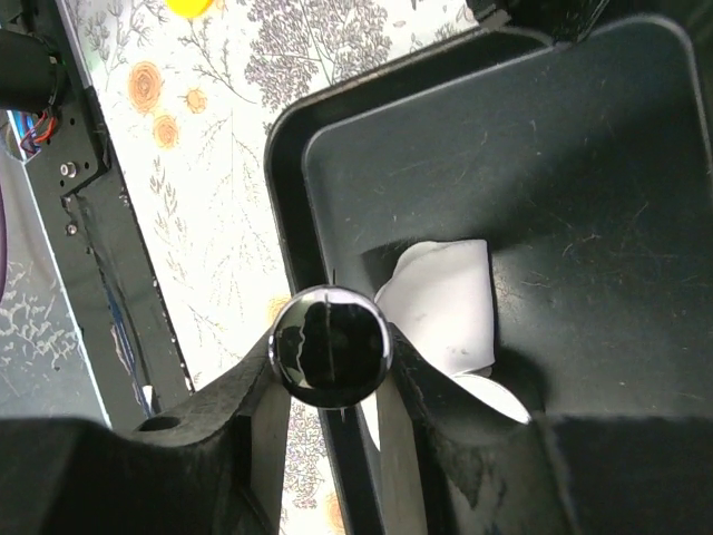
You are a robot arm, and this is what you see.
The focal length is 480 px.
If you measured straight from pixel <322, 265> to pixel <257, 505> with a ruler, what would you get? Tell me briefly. Just about 249 millimetres.
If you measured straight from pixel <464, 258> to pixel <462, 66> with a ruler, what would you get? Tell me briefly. Just about 103 millimetres.
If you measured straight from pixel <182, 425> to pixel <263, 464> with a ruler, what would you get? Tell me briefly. Just about 17 millimetres.
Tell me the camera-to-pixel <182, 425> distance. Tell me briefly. It's about 71 millimetres away.
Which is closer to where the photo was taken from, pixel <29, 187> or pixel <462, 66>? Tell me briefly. Pixel <462, 66> is the nearer one.
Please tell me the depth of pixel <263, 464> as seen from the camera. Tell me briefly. I'd estimate 81 millimetres.
